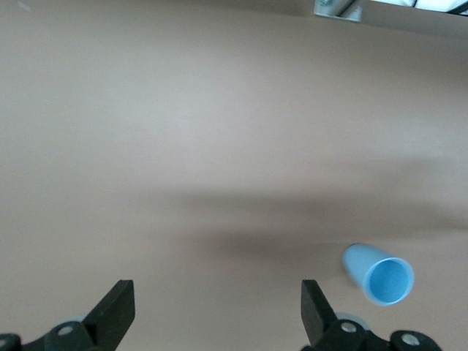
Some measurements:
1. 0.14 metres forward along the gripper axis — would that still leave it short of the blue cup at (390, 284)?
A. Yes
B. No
A.
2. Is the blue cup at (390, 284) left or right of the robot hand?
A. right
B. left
A.
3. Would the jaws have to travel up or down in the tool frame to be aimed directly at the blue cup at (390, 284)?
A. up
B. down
B.
